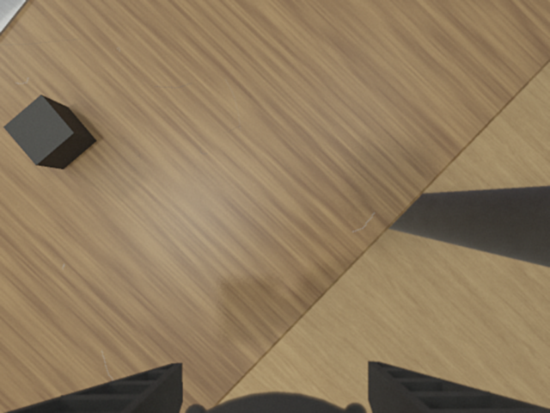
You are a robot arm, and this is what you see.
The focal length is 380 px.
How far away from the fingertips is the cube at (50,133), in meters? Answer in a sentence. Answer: The gap from the gripper tips to the cube at (50,133) is around 0.174 m.
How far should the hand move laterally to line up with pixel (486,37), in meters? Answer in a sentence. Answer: The lateral move that lines the hand up with pixel (486,37) is 0.129 m to the right.
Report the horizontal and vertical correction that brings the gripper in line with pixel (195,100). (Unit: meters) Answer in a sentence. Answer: For a straight-on approach to pixel (195,100), shift the end effector 0.049 m to the left and 0.127 m up.
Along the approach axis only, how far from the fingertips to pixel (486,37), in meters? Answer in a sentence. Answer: The along-axis distance from the fingertips to pixel (486,37) works out to 0.097 m.
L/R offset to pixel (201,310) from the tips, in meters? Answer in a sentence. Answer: Lining my fingers up with pixel (201,310) takes a sideways move of 0.045 m to the left.
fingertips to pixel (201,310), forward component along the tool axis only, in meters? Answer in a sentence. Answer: Ignoring sideways offset, pixel (201,310) is ahead of the fingertips along the tool axis by 0.095 m.
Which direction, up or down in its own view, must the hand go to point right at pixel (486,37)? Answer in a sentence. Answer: For the jaws to point directly at pixel (486,37), the camera frame direction is up.
